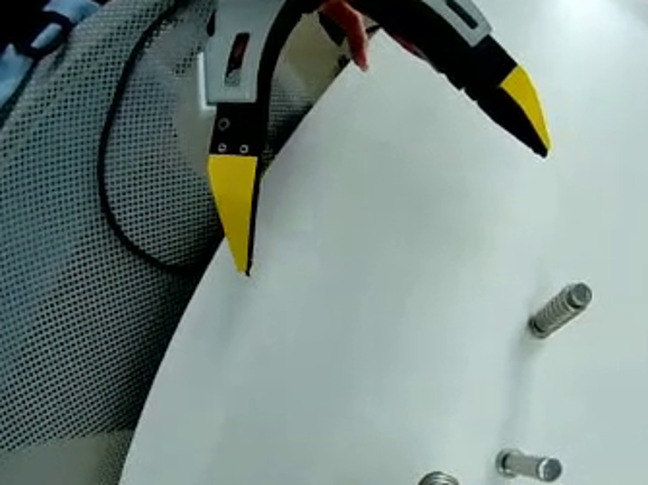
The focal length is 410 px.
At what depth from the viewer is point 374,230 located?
258 mm

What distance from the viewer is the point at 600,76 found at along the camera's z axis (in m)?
0.32

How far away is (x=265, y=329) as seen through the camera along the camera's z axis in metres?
0.24

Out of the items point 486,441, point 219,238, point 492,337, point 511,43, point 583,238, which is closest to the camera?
point 486,441

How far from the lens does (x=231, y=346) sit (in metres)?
0.23

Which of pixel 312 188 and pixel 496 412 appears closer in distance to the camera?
pixel 496 412

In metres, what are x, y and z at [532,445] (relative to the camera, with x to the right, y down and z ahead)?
(0.113, 0.114, 0.187)

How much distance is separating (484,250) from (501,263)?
0.01 m

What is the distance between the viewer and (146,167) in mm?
254

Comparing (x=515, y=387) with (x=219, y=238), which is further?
(x=219, y=238)

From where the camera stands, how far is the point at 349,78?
12.84 inches

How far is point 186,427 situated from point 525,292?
222 mm

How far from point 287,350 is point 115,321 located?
0.12m

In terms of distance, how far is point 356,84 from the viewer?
32.2cm

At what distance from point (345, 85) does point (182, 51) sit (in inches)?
5.39

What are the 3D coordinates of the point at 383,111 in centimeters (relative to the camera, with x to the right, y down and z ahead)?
(4.2, -10.2, 30.5)

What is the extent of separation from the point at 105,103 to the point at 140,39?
0.04 meters

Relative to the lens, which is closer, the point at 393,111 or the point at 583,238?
the point at 583,238

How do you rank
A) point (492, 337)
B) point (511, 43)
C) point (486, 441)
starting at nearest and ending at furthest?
point (486, 441), point (492, 337), point (511, 43)

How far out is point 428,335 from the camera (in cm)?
22.4

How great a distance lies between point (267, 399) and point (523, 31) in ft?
1.34

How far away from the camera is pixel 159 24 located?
8.92 inches

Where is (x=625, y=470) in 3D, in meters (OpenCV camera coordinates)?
(0.175, 0.136, 0.168)
